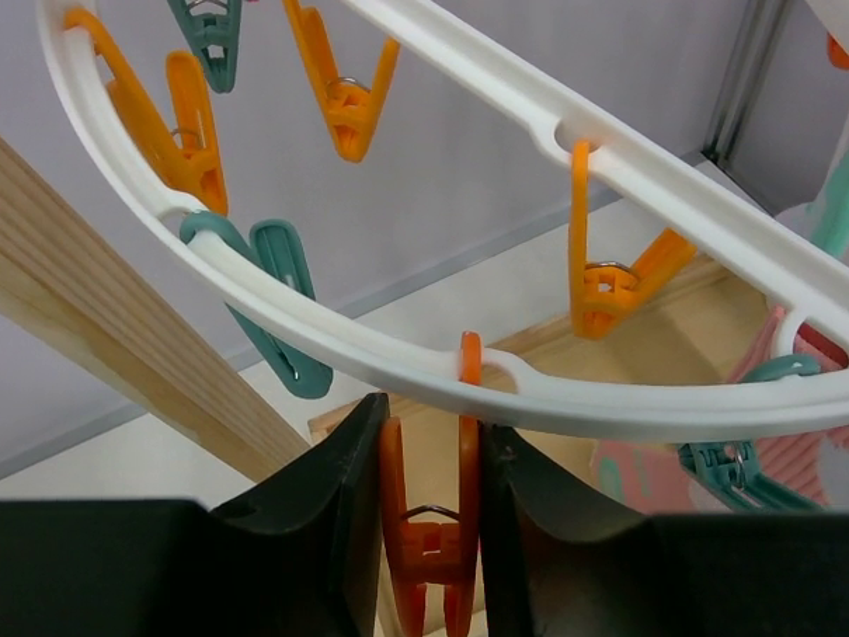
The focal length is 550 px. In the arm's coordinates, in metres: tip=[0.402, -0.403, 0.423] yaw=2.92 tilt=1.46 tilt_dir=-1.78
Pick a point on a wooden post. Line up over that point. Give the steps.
Wooden post: at (41, 265)
Spot straight below the gripper: (502, 610)
Offset right in the image ≈ -0.104 m
Offset up in the image ≈ 0.034 m
Image right, in the arm's axes = (cos(yaw), sin(yaw)) = (cos(2.92), sin(2.92)) = (-0.976, 0.220)
Image up, in the arm's axes = (-sin(yaw), cos(yaw)) = (-0.220, -0.976)
Move = offset right × image right + offset up × image up = -0.104 × (-0.976, 0.220) + 0.034 × (-0.220, -0.976) = (0.094, -0.056) m
Goal = tip + move = (0.402, -0.403) + (0.094, -0.056) = (0.496, -0.459) m
Distance to move = √(0.094² + (-0.056)²) = 0.109 m
Already lined up (within 0.02 m)? 0.109 ≥ 0.02, so no
